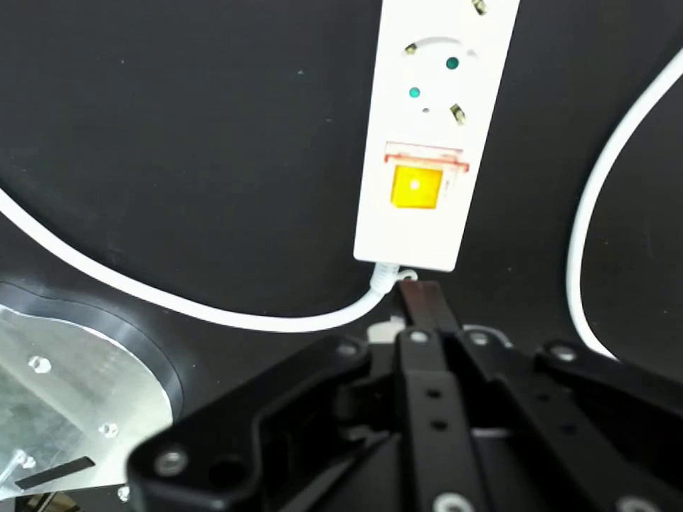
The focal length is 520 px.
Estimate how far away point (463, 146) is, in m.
0.219
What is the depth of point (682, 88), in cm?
22.8
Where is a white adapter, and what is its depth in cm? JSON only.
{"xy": [445, 36], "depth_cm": 20.2}
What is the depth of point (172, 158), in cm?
28.3
